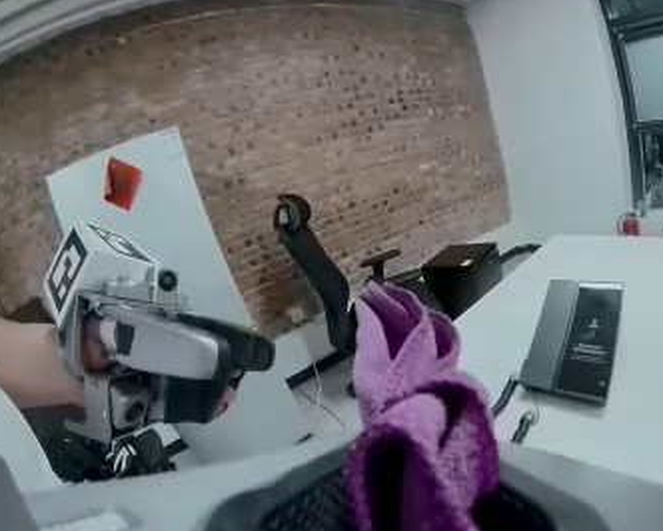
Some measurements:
lens-to-pixel 576,330 distance: 31 cm.
lens-to-telephone at 584,338 distance: 30 cm.
lens-to-pixel 506,282 distance: 65 cm.
lens-to-pixel 344,42 distance: 187 cm.
lens-to-pixel 472,324 distance: 55 cm.
lens-to-pixel 536,216 distance: 231 cm.
greater camera distance (pixel 404,118, pixel 644,336): Pixel 404,118.
